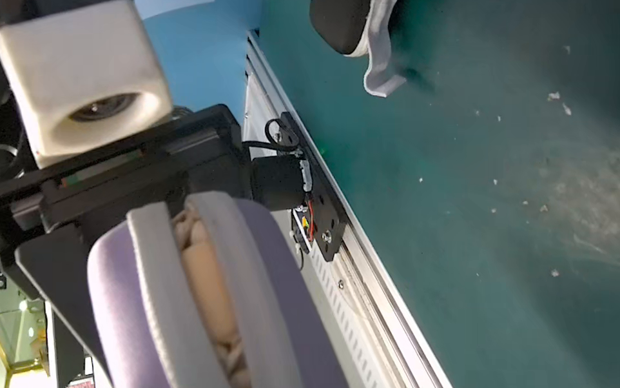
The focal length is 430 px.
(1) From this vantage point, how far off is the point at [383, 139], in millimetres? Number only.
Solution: 355
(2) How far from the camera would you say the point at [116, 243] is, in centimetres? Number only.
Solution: 9.9
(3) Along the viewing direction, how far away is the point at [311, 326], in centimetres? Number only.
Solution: 9.4
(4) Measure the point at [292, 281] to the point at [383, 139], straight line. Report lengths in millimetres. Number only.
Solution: 272
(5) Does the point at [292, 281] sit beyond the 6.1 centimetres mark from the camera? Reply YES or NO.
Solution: YES
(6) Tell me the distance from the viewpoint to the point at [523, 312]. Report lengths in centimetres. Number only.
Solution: 24.3
